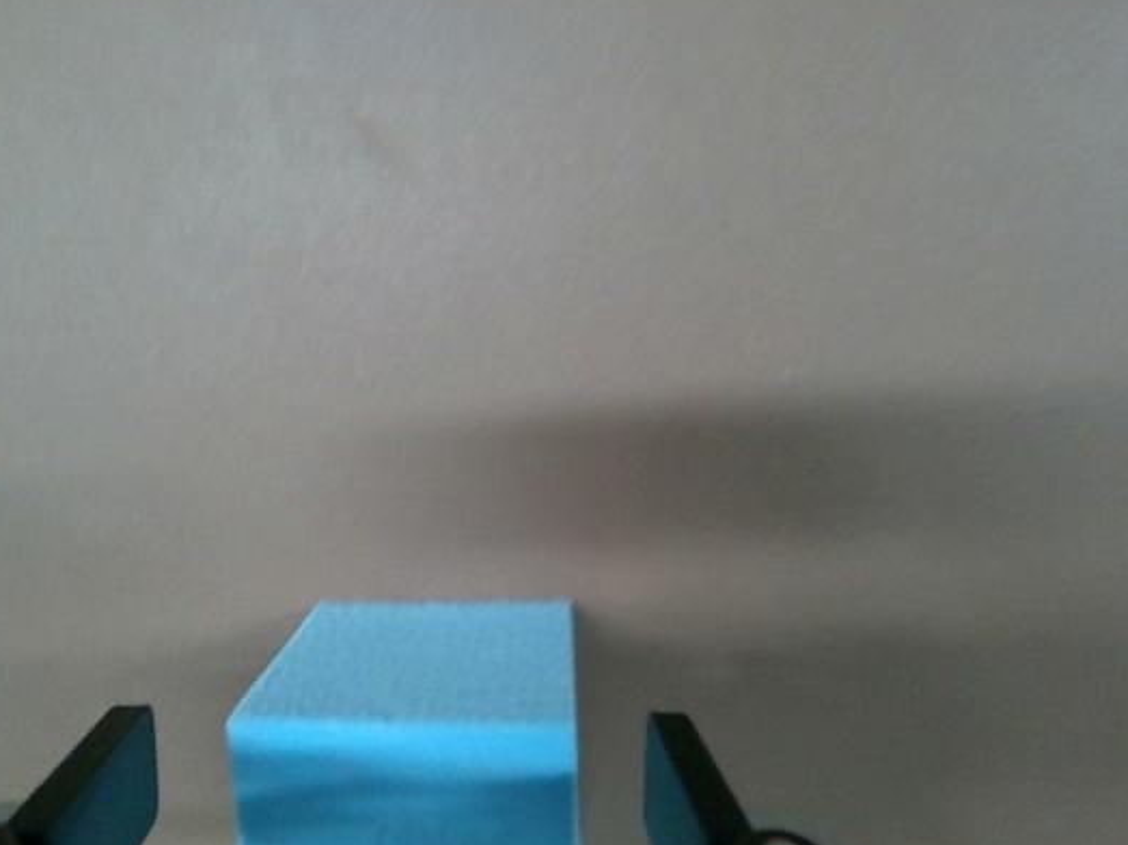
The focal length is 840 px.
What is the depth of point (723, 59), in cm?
17.2
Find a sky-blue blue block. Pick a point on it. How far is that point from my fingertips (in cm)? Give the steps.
Where the fingertips would meet: at (407, 729), depth ~ 16.4 cm
Sky-blue blue block: at (402, 744), depth ~ 13.2 cm
Ahead = object depth - fingertip depth = 13.2 - 16.4 = -3.2 cm
Right of the fingertips ~ 0.1 cm
Down from the fingertips ~ -0.9 cm
Distance = sqrt(ahead**2 + right**2 + down**2) = sqrt((-3.2)**2 + 0.1**2 + (-0.9)**2) = 3.3 cm
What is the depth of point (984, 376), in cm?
17.5
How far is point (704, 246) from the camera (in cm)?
17.8
